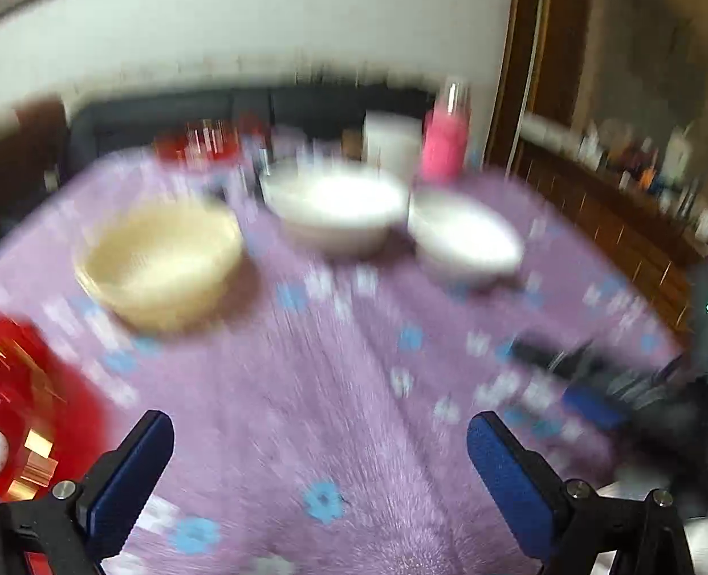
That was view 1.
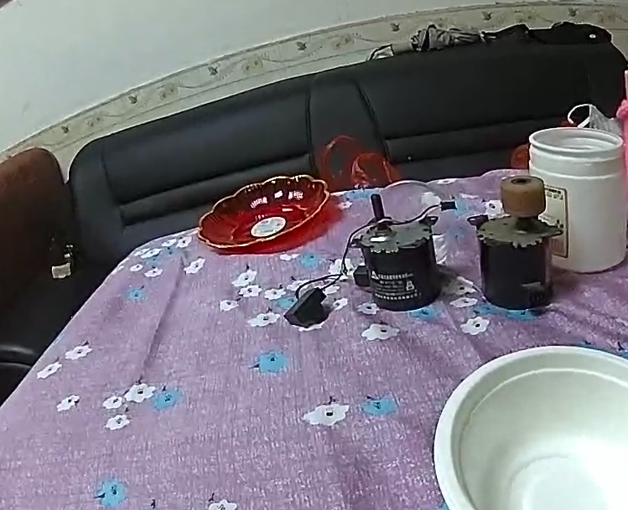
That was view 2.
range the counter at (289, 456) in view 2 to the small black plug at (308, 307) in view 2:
15.1 cm
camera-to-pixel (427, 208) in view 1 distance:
38.9 cm
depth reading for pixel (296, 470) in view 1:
17.2 cm
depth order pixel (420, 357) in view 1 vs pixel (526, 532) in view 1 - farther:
pixel (420, 357) in view 1
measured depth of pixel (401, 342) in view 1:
26.9 cm
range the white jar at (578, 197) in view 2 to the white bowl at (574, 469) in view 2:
23.1 cm
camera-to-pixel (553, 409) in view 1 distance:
23.1 cm
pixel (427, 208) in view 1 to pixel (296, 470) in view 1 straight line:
31.2 cm
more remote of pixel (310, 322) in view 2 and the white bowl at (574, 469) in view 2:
pixel (310, 322) in view 2
